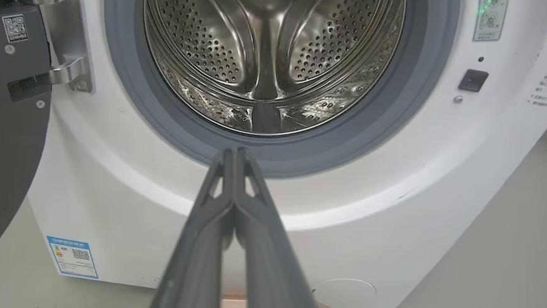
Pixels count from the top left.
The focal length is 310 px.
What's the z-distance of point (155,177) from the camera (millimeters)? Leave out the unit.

403

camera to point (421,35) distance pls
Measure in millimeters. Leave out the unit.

310

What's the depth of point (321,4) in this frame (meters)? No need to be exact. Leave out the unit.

0.64

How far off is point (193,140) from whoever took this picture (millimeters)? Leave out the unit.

371

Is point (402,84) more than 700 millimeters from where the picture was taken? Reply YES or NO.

NO

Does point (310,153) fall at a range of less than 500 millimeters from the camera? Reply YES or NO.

YES

